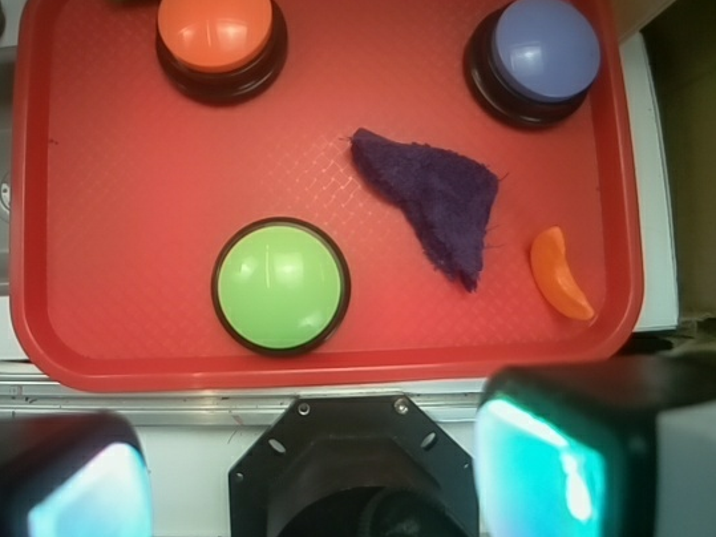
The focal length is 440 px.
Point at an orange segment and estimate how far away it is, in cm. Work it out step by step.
Location: (562, 275)
Edge pixels: (539, 233), (573, 319)
Size in the image = sqrt((573 - 539)^2 + (319 - 233)^2) = 92 px
Physical size: about 6.2 cm
Depth = focal length * physical size / size in the image = 440 * 6.2 / 92 = 29.7 cm
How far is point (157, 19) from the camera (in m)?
0.265
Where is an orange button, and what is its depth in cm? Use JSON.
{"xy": [214, 19], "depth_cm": 25.5}
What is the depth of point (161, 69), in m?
0.289
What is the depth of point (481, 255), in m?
0.277
